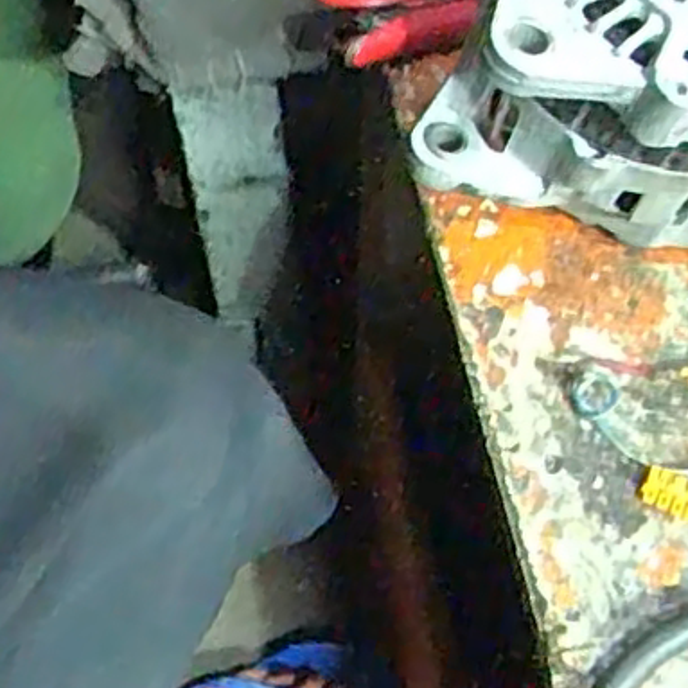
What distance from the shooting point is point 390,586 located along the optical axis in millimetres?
808

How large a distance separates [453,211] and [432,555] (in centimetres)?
41.3

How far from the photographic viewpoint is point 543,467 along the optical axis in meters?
0.38

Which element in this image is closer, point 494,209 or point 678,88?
point 678,88

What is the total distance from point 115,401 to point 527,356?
16.4 cm

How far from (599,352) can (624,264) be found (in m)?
0.05

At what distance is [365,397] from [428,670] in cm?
20.8

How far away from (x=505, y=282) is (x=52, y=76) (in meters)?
0.46

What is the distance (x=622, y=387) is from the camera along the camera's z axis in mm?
400

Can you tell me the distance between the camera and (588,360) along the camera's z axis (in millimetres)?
407

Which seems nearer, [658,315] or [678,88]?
[678,88]

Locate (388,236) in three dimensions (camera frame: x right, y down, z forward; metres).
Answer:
(0.030, -0.072, 0.692)

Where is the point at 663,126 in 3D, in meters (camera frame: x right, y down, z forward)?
(0.107, -0.072, 0.342)

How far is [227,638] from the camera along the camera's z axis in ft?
2.74

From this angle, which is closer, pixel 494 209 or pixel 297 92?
pixel 494 209

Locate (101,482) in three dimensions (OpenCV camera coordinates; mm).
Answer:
(-75, 43, 331)

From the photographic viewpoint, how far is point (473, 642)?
2.591 ft

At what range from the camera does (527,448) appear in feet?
1.28

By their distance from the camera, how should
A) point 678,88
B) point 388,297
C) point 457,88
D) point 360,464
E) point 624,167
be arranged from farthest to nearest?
point 360,464 > point 388,297 > point 457,88 > point 624,167 > point 678,88

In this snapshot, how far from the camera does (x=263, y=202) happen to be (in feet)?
2.25

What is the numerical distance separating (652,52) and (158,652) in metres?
0.34

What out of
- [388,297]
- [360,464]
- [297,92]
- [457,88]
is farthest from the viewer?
[360,464]

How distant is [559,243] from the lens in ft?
1.45
